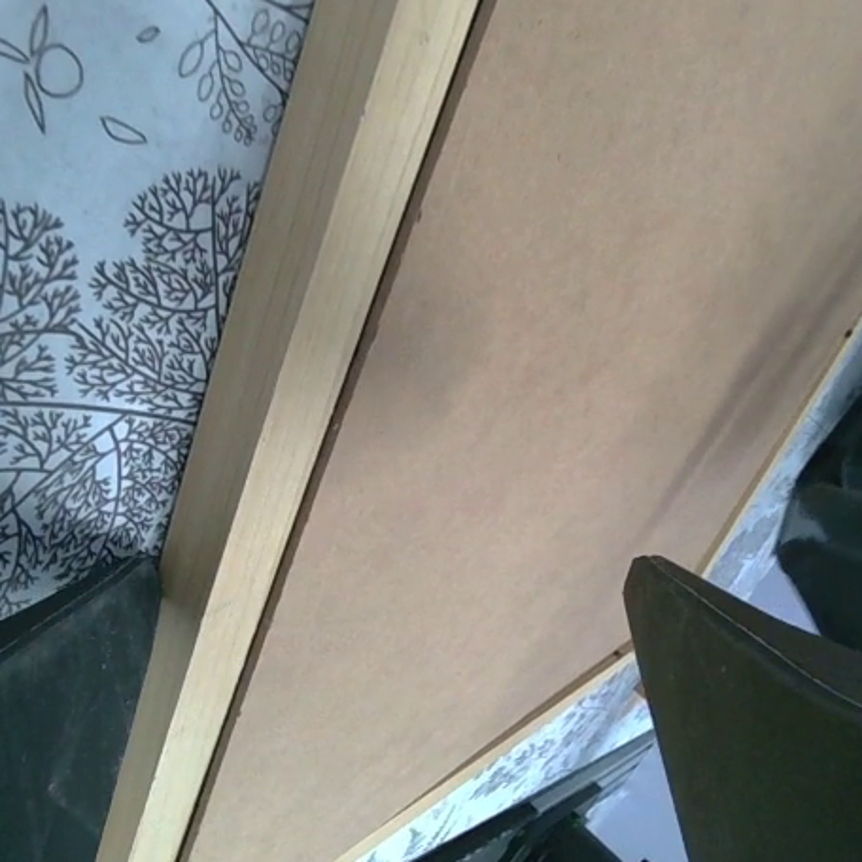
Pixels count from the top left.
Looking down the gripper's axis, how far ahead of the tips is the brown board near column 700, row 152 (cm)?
11.0cm.
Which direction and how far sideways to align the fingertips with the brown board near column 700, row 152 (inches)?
Right: 3.0in.
